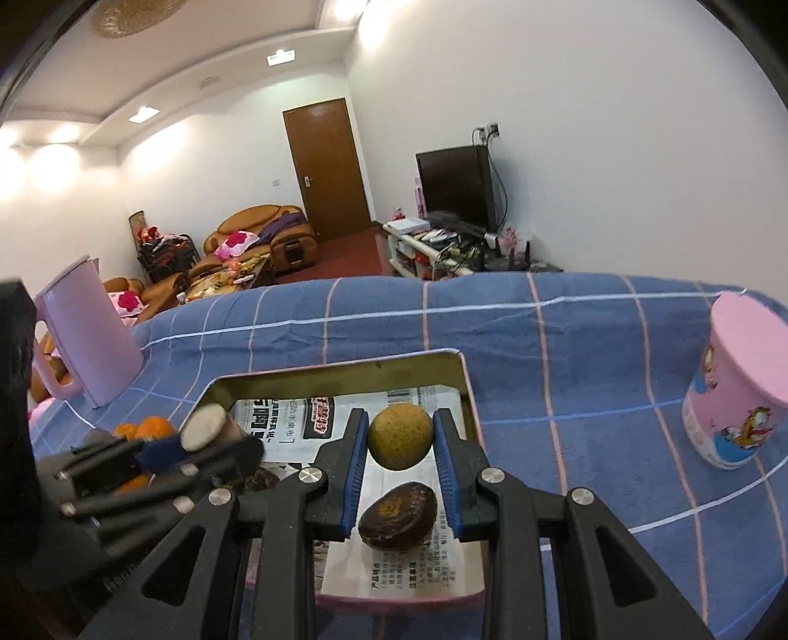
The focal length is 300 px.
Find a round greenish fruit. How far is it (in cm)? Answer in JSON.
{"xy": [400, 437], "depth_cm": 10.5}
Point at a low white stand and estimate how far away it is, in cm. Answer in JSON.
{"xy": [417, 244], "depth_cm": 173.0}
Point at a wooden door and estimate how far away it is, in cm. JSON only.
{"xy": [327, 167], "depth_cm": 369.4}
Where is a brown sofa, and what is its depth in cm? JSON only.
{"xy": [292, 236], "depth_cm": 302.2}
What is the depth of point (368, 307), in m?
0.26
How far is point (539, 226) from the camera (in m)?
1.21
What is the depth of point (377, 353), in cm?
24.7
